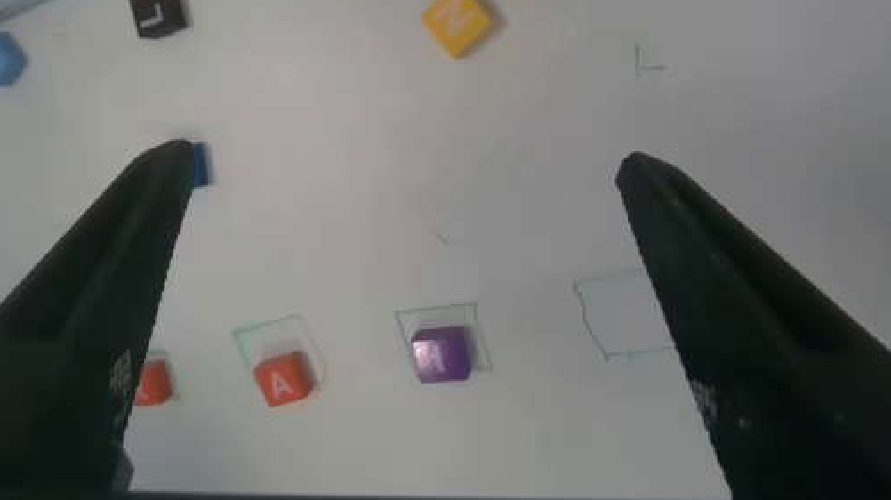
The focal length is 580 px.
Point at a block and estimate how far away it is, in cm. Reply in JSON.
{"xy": [457, 18], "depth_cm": 31.2}
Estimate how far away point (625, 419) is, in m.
0.333
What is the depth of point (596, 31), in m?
0.305
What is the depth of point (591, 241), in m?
0.324
